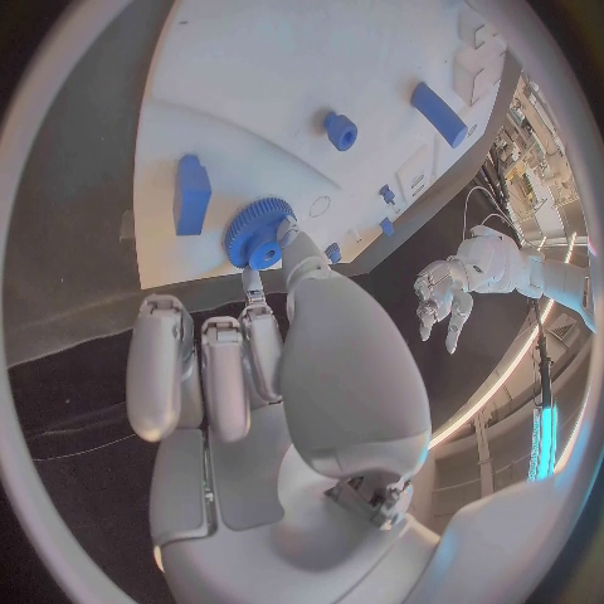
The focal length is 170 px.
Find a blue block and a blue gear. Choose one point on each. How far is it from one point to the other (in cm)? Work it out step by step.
Blue block: at (191, 191), depth ≈ 5.1 cm
Blue gear: at (251, 238), depth ≈ 11.4 cm
Gap across the image ≈ 0.7 cm
Depth gap = 11.4 - 5.1 = 6.3 cm
Straight-line distance = sqrt(gap across the image^2 + depth gap^2) = sqrt(0.7^2 + 6.3^2) = 6.3 cm
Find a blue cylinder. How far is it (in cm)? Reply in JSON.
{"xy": [340, 131], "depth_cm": 6.1}
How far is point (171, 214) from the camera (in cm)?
7.6
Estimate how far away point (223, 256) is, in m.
0.135
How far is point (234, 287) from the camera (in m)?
0.195
